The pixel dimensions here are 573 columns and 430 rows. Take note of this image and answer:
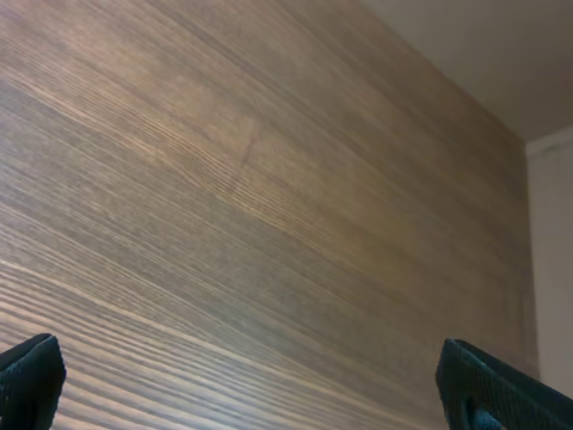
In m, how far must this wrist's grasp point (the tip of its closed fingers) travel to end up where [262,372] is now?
0.244

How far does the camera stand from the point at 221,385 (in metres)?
0.297

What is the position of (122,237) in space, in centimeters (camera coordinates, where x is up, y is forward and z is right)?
(-1.7, 28.6, -12.6)

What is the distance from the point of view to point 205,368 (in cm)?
29.4

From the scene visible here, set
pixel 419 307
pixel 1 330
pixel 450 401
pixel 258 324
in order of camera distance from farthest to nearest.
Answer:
pixel 419 307 > pixel 258 324 > pixel 1 330 > pixel 450 401

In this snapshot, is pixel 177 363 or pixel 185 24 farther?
pixel 185 24

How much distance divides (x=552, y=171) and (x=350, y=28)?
41.5cm

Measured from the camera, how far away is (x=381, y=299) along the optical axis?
0.420 meters

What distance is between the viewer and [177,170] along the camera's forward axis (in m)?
0.328

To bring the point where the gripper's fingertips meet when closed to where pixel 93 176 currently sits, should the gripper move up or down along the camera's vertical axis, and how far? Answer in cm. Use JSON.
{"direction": "up", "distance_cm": 6.5}

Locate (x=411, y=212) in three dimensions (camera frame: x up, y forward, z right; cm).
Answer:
(0.4, 49.0, 15.1)

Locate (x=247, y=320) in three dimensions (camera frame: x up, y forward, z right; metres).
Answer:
(-0.089, 0.325, -0.033)

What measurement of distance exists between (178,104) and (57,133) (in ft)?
0.357

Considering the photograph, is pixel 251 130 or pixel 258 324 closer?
pixel 258 324

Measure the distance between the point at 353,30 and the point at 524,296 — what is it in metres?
0.444

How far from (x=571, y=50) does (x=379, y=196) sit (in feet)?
1.241

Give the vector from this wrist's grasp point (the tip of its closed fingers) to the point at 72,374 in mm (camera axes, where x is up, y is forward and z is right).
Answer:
(-71, 148, -132)

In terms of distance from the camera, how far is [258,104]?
0.403 m

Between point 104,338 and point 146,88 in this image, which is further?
point 146,88

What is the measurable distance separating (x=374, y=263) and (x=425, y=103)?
28.6cm

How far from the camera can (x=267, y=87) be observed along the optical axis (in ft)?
1.372

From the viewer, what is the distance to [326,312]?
374 mm

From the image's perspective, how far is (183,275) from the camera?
0.305m

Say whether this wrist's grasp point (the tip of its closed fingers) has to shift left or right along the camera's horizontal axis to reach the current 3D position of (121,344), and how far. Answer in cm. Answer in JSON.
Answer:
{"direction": "left", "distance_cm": 10.8}

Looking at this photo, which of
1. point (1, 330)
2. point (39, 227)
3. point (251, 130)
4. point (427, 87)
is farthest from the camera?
point (427, 87)

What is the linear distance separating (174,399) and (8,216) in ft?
0.571

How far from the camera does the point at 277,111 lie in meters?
0.416
